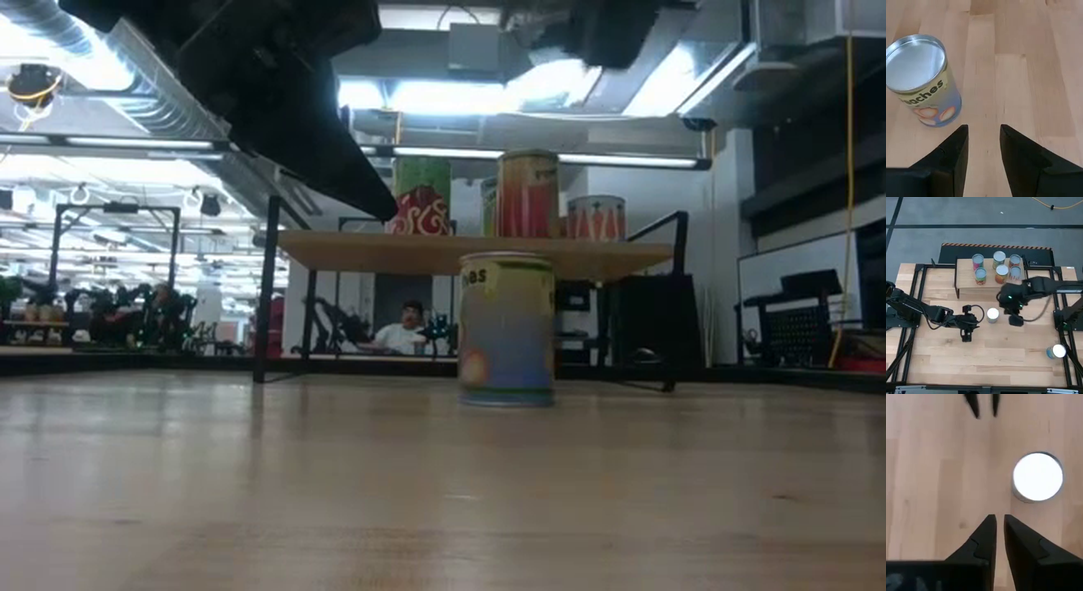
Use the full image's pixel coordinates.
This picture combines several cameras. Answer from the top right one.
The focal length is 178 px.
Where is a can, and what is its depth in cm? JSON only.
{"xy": [921, 82], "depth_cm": 15.5}
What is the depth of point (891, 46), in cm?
17.3
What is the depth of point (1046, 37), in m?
0.29
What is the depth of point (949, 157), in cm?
6.5
